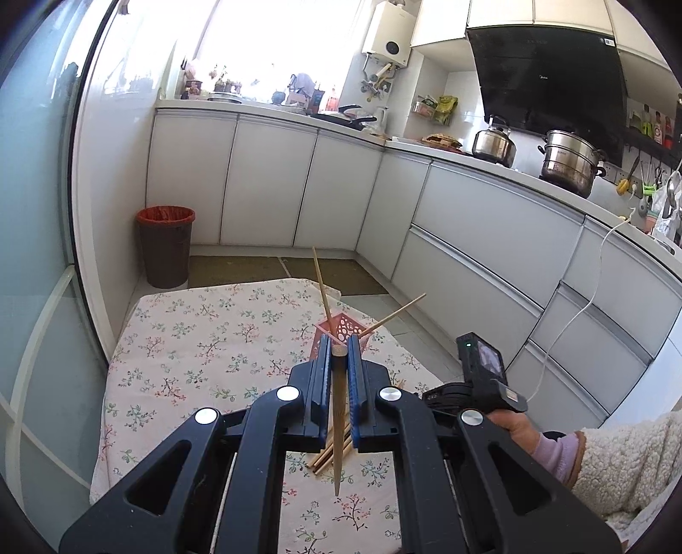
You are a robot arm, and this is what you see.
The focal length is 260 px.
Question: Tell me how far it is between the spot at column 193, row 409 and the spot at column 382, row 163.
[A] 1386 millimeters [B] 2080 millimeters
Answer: A

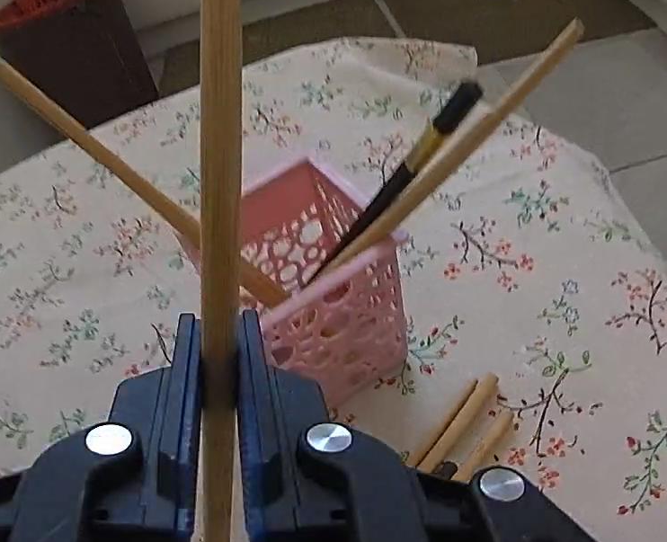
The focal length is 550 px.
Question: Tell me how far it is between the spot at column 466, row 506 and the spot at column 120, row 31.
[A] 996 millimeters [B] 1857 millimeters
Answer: A

